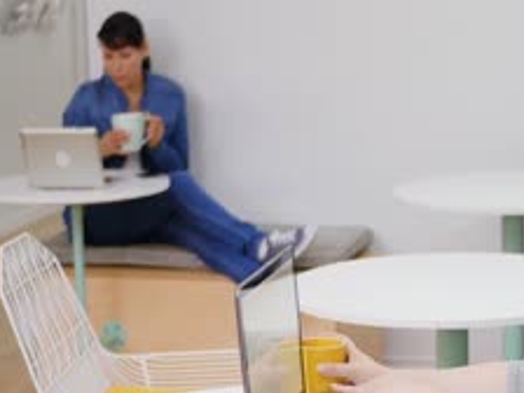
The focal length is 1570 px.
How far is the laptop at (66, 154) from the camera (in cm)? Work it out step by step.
Edge pixels: (23, 158), (101, 158)
True span ~ 24.6 cm
Span in pixels = 101 - 23 = 78 px
Distance from the camera = focal length * true span / span in pixels = 1570 * 24.6 / 78 = 495.2 cm
